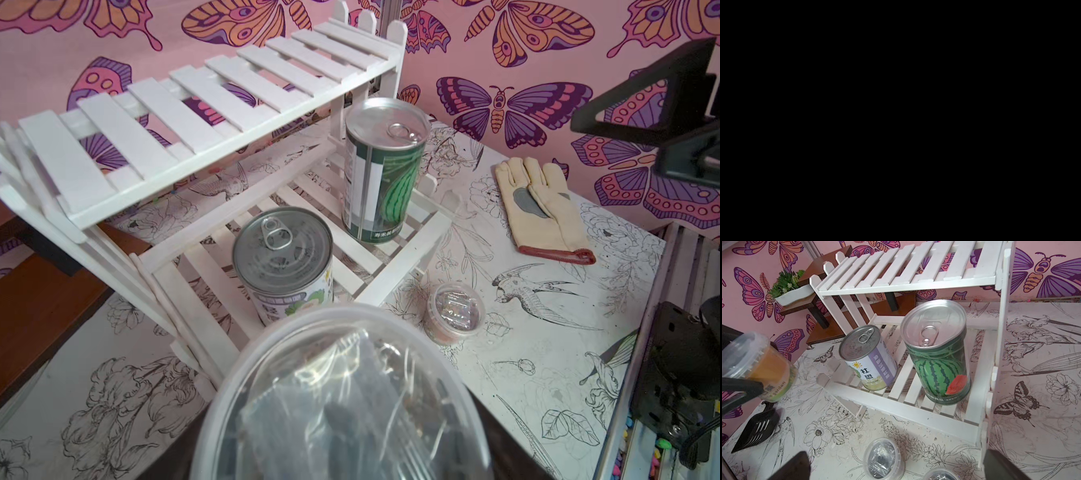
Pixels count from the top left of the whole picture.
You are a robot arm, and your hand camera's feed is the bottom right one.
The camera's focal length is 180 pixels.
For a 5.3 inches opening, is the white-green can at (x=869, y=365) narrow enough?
yes
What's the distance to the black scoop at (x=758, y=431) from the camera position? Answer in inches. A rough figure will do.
22
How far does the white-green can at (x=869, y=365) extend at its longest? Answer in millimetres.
109
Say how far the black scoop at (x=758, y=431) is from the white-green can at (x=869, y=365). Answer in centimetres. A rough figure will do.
51
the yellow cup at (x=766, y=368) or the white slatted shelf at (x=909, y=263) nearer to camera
yellow cup
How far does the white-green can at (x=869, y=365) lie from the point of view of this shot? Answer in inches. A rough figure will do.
11
